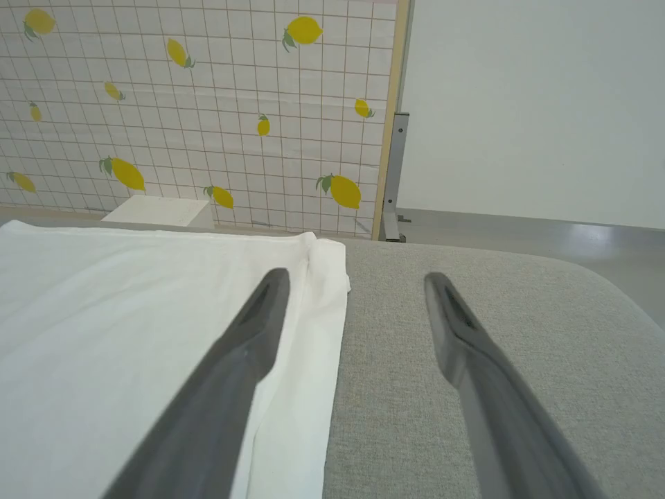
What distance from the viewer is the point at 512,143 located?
94.6 cm

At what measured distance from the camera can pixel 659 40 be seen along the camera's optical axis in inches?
30.25

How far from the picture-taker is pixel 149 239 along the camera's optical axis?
0.396m

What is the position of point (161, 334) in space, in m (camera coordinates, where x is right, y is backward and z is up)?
(-0.136, -0.276, -0.068)

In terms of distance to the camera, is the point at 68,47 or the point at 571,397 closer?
the point at 571,397

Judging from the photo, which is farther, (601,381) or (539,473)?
(601,381)

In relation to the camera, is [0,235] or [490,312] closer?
[490,312]

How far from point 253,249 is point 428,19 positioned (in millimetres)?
762

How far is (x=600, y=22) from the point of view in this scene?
2.515 feet

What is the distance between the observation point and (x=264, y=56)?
737mm

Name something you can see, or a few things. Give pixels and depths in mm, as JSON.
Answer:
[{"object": "grey padded table", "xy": [489, 312], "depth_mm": 319}, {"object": "white wall panel", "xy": [593, 103], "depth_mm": 864}]

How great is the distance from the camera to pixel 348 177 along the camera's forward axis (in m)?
0.875

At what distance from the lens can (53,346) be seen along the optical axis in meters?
0.262

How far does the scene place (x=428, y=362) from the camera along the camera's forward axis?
265mm

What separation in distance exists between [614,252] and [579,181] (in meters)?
0.297

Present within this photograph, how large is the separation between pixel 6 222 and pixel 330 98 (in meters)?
0.615

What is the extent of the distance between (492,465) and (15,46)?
3.813ft

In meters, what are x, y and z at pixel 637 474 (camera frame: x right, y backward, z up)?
(0.193, -0.201, -0.143)
